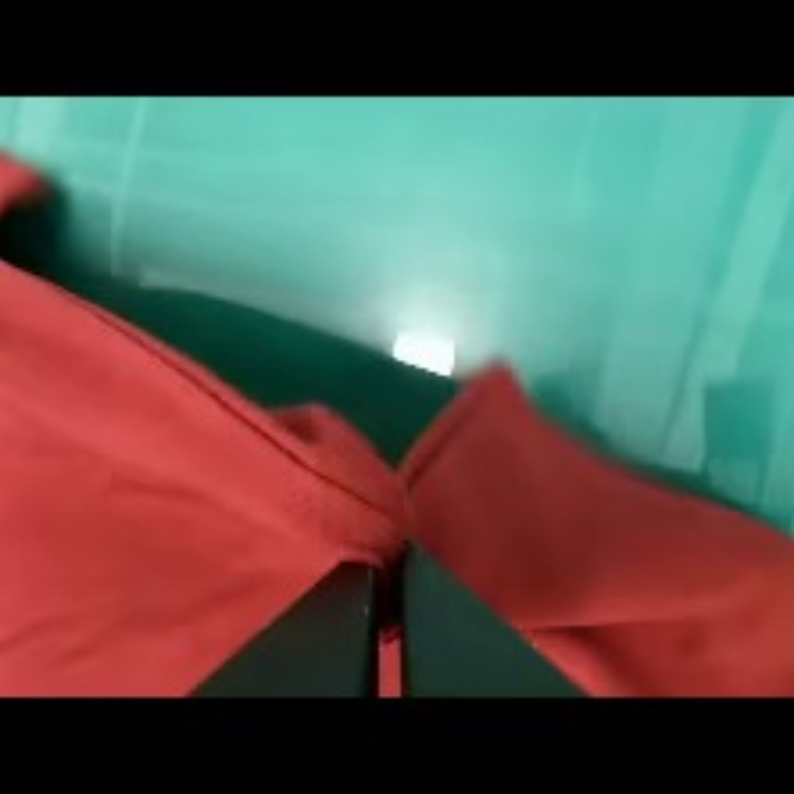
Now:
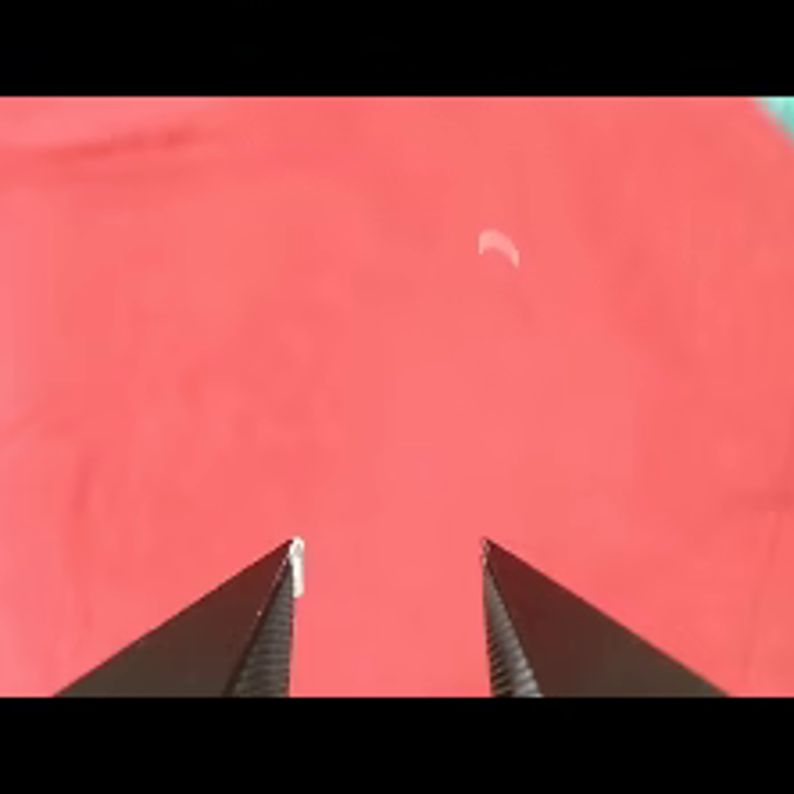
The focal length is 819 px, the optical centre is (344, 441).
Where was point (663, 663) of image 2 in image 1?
on the gripper
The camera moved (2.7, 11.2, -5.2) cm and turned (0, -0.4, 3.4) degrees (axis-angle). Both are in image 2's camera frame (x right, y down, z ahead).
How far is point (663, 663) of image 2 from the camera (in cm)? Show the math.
In image 1: it moves with the camera, so can't triangulate
Estimated depth ≈ 11.6 cm
